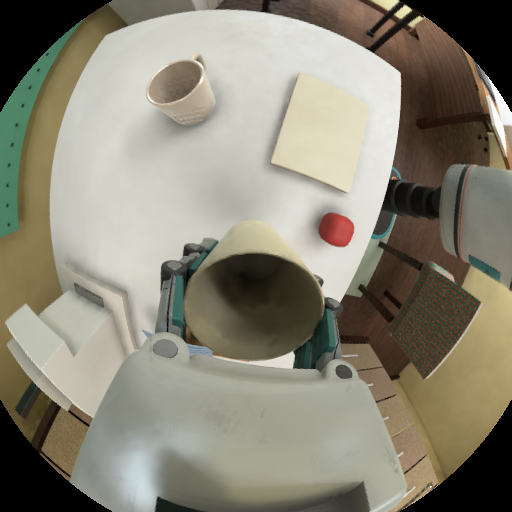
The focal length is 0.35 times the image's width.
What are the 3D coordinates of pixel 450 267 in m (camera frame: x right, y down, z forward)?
(2.375, 0.140, 1.205)

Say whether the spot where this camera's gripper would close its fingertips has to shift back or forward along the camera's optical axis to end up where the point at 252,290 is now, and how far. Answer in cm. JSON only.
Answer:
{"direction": "forward", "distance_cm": 2.7}

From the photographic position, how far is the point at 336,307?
96 mm

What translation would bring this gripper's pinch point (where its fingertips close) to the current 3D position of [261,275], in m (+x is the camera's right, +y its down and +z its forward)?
(0.012, -0.001, 0.044)

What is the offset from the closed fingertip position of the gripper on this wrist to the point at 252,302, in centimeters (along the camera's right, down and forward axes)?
(0.3, 2.0, 0.9)

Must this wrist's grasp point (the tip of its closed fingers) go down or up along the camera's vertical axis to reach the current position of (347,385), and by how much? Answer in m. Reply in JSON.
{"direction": "down", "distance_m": 0.021}

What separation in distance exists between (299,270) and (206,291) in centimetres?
6.9

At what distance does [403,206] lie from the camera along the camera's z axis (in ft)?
1.650

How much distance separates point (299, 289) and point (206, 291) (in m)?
0.068

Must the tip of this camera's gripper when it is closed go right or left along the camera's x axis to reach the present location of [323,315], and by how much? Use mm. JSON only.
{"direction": "right", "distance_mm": 44}

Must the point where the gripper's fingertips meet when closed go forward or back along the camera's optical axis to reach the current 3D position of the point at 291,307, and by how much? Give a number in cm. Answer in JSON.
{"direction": "back", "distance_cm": 2.1}

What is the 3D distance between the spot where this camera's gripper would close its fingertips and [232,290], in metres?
0.025

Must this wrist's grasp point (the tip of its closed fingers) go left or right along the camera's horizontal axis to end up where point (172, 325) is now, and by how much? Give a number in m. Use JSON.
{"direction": "left", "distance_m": 0.026}

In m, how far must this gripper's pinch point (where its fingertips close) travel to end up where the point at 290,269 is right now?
0.037

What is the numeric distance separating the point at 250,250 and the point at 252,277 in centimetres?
12.1

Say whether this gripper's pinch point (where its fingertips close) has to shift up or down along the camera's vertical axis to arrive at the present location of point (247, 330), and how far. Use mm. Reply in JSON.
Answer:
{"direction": "down", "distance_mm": 34}

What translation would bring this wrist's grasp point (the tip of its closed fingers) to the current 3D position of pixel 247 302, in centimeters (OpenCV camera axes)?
(-0.2, 2.0, 0.9)

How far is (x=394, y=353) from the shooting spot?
65.30 inches

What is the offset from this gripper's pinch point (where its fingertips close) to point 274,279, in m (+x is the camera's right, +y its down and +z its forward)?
(0.024, 0.001, 0.030)

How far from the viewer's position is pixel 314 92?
0.189 metres
